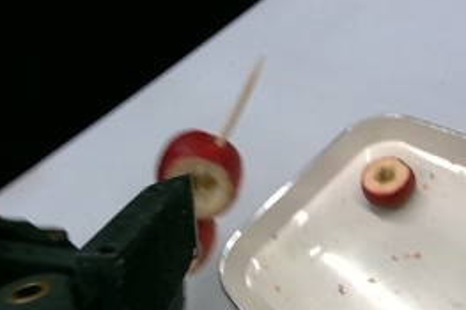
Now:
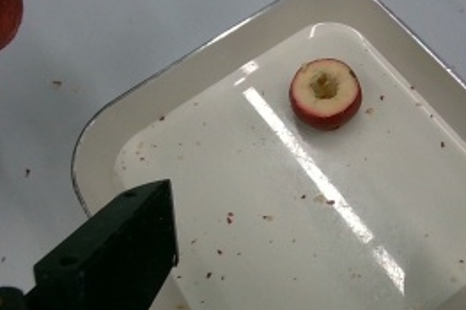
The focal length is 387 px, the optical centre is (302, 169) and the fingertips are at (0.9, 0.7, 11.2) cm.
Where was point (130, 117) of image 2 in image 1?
[252, 243]
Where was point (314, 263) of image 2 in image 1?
[418, 304]
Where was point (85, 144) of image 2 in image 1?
[227, 263]
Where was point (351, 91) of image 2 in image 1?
[405, 171]
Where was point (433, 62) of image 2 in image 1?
[461, 139]
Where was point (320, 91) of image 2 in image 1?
[383, 180]
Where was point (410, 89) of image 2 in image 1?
[451, 165]
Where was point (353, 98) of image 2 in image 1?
[408, 175]
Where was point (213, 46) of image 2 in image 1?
[298, 181]
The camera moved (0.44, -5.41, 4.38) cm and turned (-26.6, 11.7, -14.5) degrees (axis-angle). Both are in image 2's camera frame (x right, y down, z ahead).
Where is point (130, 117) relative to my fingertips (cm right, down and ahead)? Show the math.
Same point in image 1: (252, 243)
Lens distortion: small
Corrected for the turn = (252, 243) rotated by (26.6, -11.7, 14.5) degrees = (170, 33)
Disparity in y = 33 - 117 = -84 px
Pixels from centre = 33 - 169 = -136 px
Depth = (focal length * move down - pixels from centre * move ahead) / disparity = (387 * (-5.41) - (-136) * 4.38) / (-84) = (-2093.67 - (-595.68)) / (-84) = -1497.99 / (-84) = 17.8 cm
Right of the camera = (x - centre x) * depth / focal length = (130 - 302) * 17.8 / 387 = -7.9 cm
Down from the camera = (y - centre y) * depth / focal length = (117 - 169) * 17.8 / 387 = -2.4 cm
Offset = (right, down, depth) - fingertips = (-7.9, -2.4, 17.8) - (0.9, 0.7, 11.2) = (-8.8, -3.1, 6.6) cm
Between the fingers? no
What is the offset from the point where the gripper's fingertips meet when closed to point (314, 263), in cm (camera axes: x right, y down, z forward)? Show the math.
Same point in image 1: (418, 304)
Lens distortion: small
Corrected for the turn = (418, 304) rotated by (26.6, -11.7, 14.5) degrees = (319, 132)
Disparity in y = 132 - 263 = -131 px
Pixels from centre = 132 - 169 = -37 px
Depth = (focal length * move down - pixels from centre * move ahead) / disparity = (387 * (-5.41) - (-37) * 4.38) / (-131) = (-2093.67 - (-162.06)) / (-131) = -1931.61 / (-131) = 14.7 cm
Right of the camera = (x - centre x) * depth / focal length = (314 - 302) * 14.7 / 387 = 0.5 cm
Down from the camera = (y - centre y) * depth / focal length = (263 - 169) * 14.7 / 387 = 3.6 cm
Offset = (right, down, depth) - fingertips = (0.5, 3.6, 14.7) - (0.9, 0.7, 11.2) = (-0.4, 2.9, 3.5) cm
Between the fingers? no
